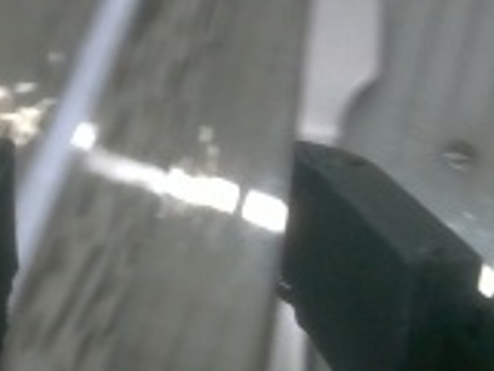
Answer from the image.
Estimate the real-world distance between the blurred knife seen at x=338, y=38 and point x=338, y=108. Roughly is fine. Answer: 1 inch
Estimate the real-world distance between point x=357, y=84 and point x=249, y=200. Roughly is fine. Answer: 2 inches
Estimate the real-world distance between point x=247, y=268 and point x=25, y=1. Roughly is fine. Answer: 4 inches
